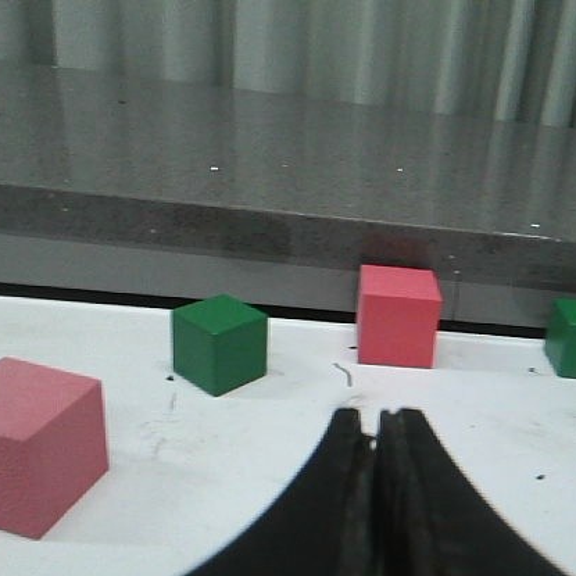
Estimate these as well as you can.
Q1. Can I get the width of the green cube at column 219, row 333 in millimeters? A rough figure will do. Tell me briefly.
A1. That'd be about 64 millimetres.

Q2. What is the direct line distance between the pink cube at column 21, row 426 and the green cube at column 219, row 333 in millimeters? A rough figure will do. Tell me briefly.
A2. Around 146 millimetres, point to point.

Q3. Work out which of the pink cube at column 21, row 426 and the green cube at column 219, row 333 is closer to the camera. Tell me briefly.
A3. The pink cube.

